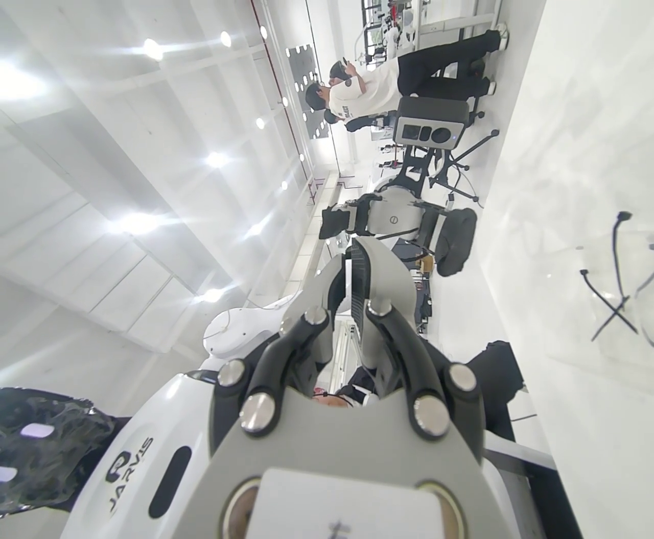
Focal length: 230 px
**Question:** Is it the case that pixel (x=421, y=74) is closer to the camera than pixel (x=593, y=495)?
**Answer:** no

**Question:** Is it the case that pixel (x=578, y=261) is closer to the camera than pixel (x=193, y=329)?
**Answer:** yes

**Question:** Is it the case that pixel (x=195, y=105) is closer to the camera than pixel (x=333, y=291)?
**Answer:** no

**Question:** At what distance from the camera does pixel (x=176, y=384) appear?
**Answer:** 42.3 cm

